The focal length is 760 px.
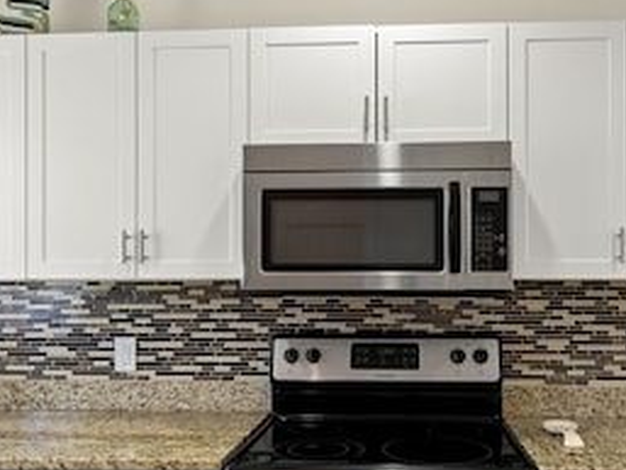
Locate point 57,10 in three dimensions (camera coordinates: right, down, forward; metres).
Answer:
(-0.88, -0.77, 2.78)

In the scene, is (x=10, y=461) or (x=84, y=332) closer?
(x=10, y=461)

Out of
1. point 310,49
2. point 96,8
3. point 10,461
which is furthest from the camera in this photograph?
point 96,8

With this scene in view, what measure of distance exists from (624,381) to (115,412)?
1705 millimetres

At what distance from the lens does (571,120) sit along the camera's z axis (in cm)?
222

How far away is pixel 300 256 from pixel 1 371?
1.24 metres

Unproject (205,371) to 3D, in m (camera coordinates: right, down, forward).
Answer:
(-0.36, 0.47, 2.61)

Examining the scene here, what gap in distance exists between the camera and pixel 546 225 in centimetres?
220

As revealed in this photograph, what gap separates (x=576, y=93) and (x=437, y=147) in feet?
1.49

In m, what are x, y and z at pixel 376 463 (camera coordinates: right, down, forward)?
(0.16, 0.58, 1.90)

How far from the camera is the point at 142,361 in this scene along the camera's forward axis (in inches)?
104

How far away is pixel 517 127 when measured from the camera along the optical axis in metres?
2.23

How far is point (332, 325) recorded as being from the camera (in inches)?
102

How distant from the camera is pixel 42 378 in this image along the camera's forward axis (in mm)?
2695

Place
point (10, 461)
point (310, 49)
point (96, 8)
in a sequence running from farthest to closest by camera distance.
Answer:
point (96, 8) > point (310, 49) > point (10, 461)

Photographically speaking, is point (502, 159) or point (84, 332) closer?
point (502, 159)

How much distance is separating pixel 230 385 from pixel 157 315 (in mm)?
352

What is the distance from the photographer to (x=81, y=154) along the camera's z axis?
241 centimetres

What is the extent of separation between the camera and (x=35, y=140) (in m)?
2.43

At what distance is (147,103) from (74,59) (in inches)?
10.5

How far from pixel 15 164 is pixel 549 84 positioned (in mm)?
1633

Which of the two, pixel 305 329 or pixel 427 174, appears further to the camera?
pixel 305 329

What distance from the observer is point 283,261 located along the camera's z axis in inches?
87.1
